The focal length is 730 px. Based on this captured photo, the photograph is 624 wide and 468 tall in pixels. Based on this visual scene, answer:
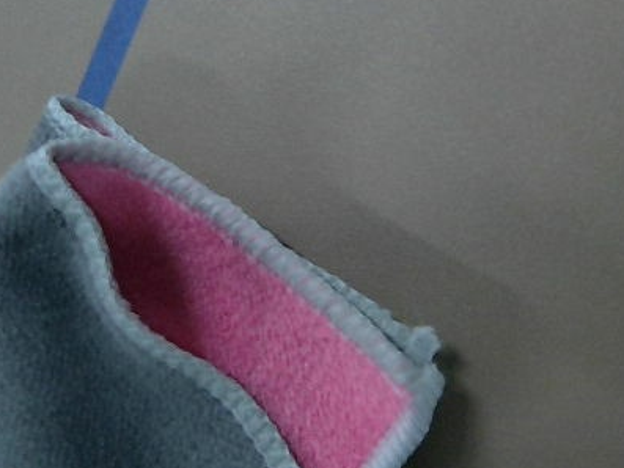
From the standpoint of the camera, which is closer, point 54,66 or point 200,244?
point 200,244

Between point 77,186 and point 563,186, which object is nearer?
point 563,186

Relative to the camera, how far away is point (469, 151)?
15.9cm

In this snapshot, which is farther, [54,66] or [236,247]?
[54,66]

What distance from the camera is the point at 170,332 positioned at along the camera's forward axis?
175mm

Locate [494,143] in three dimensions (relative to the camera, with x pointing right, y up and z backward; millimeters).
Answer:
(39, 19, -158)

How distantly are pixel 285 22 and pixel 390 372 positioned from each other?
0.281 ft

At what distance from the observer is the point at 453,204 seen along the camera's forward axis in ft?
0.529

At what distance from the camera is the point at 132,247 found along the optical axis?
17.7 centimetres

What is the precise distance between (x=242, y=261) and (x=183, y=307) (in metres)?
0.020

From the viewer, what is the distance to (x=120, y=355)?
6.85 inches

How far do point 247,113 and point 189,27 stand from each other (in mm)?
28

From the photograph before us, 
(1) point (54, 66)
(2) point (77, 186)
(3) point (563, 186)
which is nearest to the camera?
(3) point (563, 186)

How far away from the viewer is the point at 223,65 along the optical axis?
0.180m

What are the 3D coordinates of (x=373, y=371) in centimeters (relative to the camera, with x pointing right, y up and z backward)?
(1.3, -2.9, -15.4)

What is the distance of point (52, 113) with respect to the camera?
181 millimetres

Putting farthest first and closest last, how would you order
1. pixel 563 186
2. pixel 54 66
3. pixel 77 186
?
pixel 54 66 > pixel 77 186 > pixel 563 186

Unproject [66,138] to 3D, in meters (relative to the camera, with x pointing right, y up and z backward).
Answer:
(-0.060, 0.023, -0.174)

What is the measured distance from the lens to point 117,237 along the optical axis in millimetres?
177

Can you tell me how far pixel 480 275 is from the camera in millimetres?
160

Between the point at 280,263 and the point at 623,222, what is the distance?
0.234 ft

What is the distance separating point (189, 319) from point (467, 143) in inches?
3.01

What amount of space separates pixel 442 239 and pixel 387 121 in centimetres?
2.9
